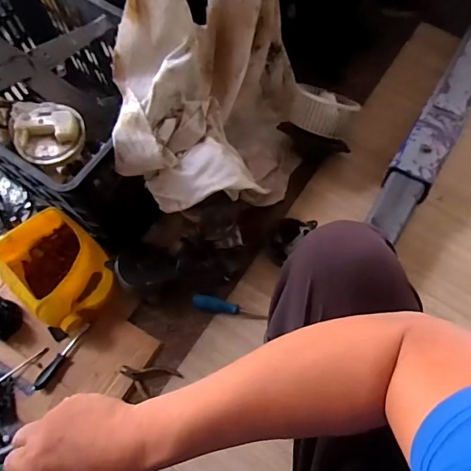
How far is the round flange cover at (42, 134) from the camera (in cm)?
76.5
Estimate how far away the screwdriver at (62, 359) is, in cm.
84.7
